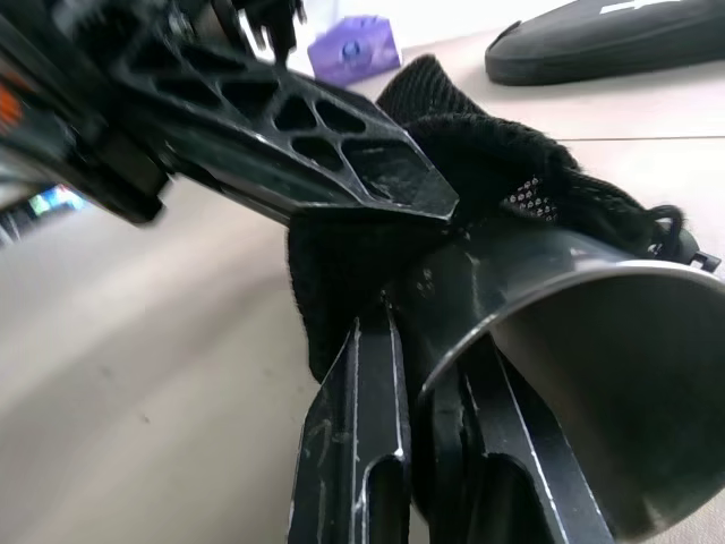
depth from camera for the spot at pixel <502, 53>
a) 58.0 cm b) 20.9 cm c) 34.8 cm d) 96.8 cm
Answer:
c) 34.8 cm
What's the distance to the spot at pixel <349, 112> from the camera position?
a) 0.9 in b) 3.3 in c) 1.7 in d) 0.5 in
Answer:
b) 3.3 in
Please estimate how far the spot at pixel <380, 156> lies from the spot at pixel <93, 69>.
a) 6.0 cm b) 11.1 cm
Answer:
a) 6.0 cm
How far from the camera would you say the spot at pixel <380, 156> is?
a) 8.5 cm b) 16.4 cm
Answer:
a) 8.5 cm
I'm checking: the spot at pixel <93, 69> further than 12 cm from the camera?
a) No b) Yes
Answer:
a) No
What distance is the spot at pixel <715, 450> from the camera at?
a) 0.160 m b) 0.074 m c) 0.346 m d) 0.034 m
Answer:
b) 0.074 m
